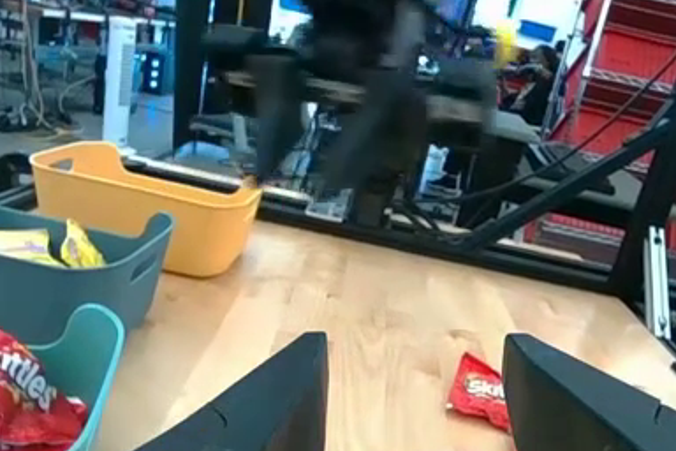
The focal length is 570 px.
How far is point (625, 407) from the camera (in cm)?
7.4
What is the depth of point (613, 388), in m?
0.080
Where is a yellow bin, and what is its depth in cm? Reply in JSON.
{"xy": [90, 191], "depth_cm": 50.8}
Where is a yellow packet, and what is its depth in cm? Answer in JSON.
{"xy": [78, 243], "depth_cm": 40.7}
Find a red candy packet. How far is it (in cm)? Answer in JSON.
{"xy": [477, 399], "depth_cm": 43.0}
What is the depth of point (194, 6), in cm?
317.3
